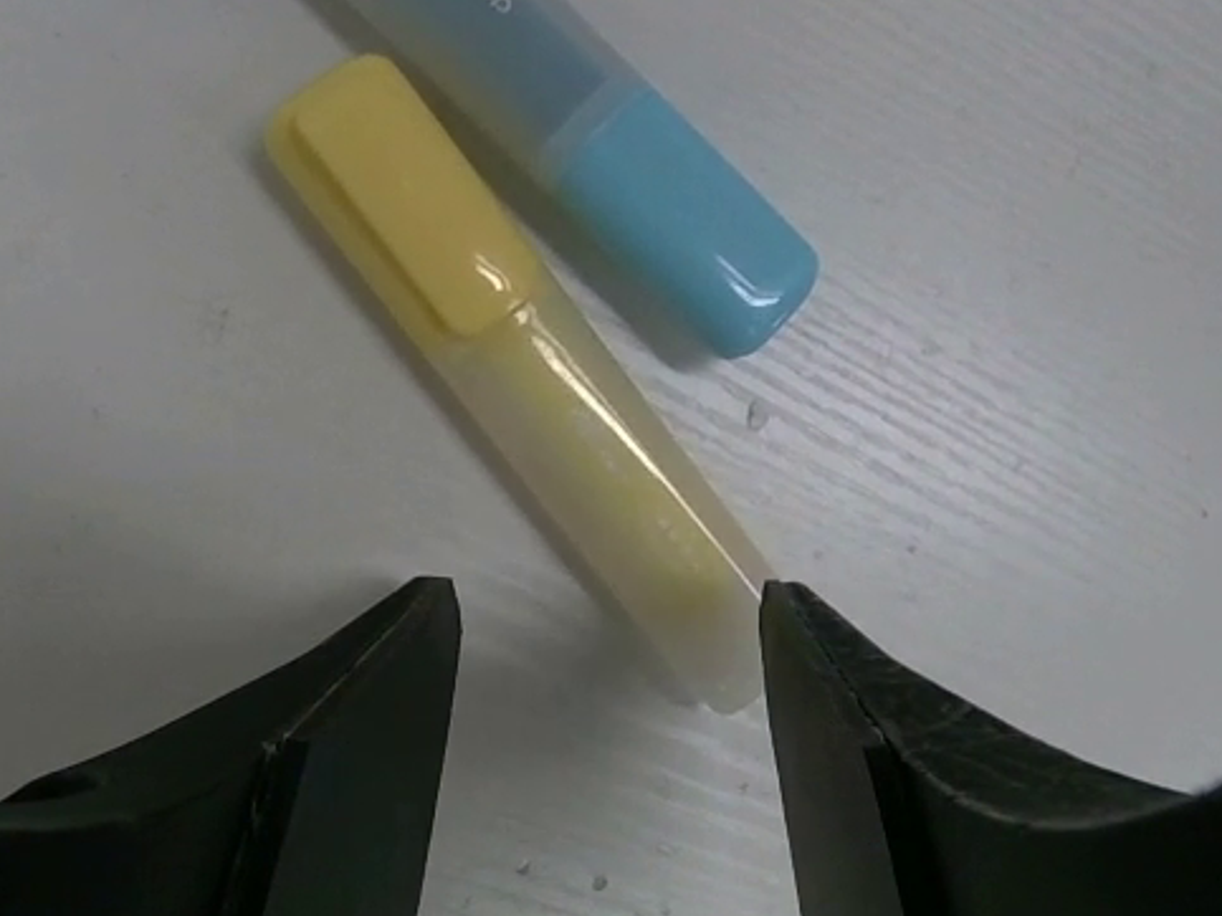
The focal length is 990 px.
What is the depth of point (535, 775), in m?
0.166
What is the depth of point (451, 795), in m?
0.163
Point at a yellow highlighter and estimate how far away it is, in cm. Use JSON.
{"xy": [360, 142], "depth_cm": 14.4}
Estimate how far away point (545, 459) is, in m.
0.155
